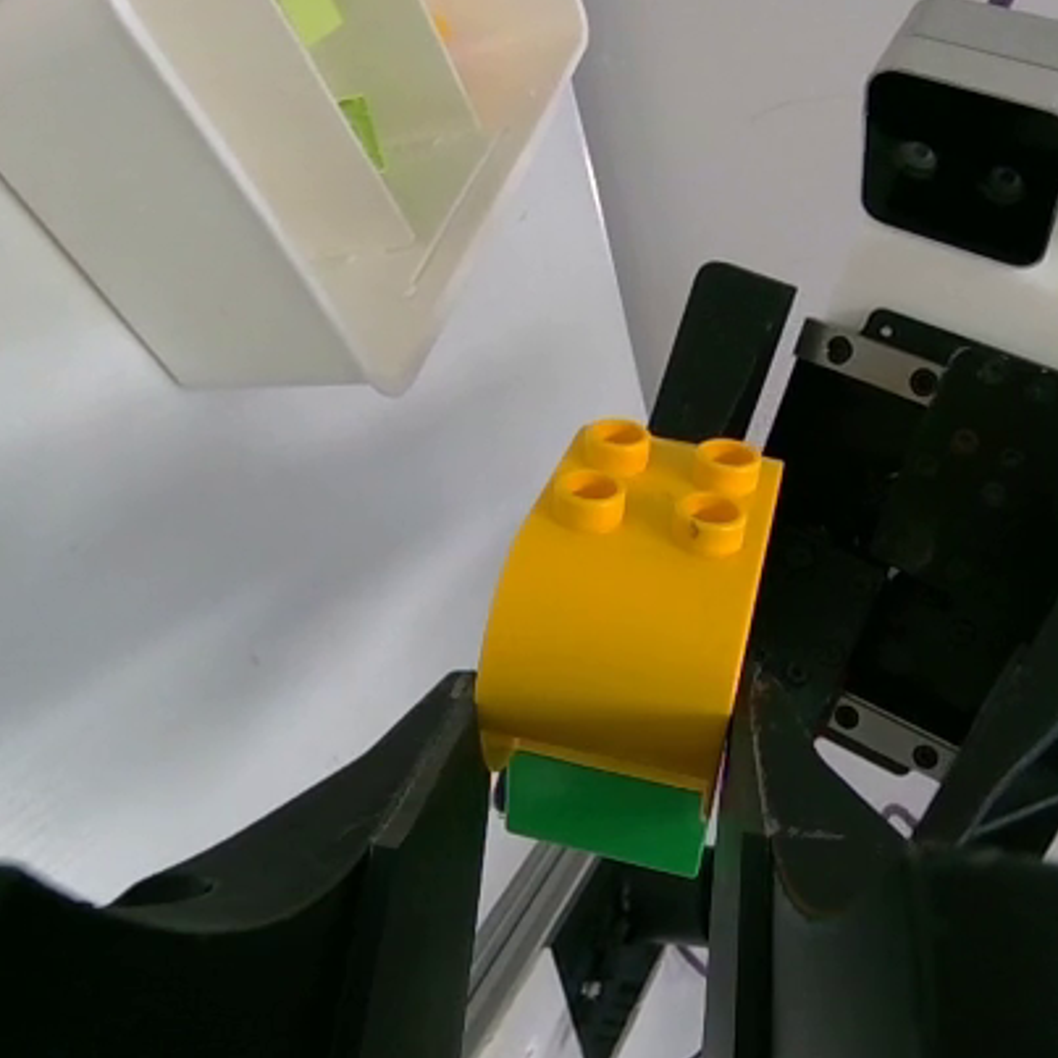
Edge to edge, how wide is the yellow lego near [623, 610]? Don't use digits. -> three centimetres
Camera distance of the yellow lego near [623, 610]? Don't use digits. -> thirteen centimetres
Need depth of the green lego near [576, 807] from the camera. Don't use digits. -> fourteen centimetres
